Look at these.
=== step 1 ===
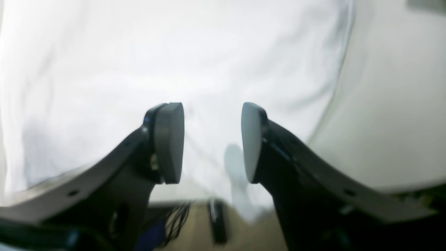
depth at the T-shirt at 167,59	11.0 inches.
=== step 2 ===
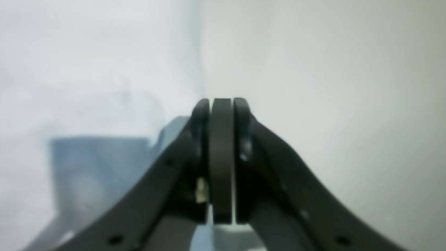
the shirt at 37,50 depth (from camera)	7.7 inches.
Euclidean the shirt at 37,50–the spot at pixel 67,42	0.7 inches.
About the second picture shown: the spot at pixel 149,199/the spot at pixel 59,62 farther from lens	The spot at pixel 59,62.
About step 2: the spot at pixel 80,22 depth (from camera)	7.8 inches.
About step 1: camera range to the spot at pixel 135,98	11.6 inches.
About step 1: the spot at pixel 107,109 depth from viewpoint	12.1 inches.
